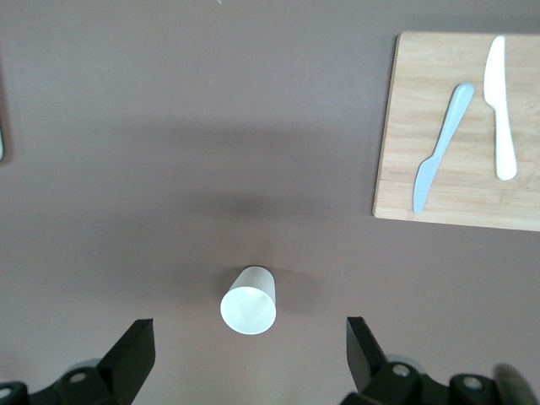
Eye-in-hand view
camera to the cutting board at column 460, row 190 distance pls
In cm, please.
43.9 centimetres

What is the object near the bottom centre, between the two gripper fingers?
a white cup

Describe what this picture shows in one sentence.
A grey surface holds a white cup and, at the upper right, a wooden board with a light blue knife and a white knife on it, while black gripper fingers reach in from the bottom.

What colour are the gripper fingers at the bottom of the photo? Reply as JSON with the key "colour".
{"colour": "black"}

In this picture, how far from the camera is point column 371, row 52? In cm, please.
41.5 centimetres

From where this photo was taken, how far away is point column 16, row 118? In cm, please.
48.7 centimetres

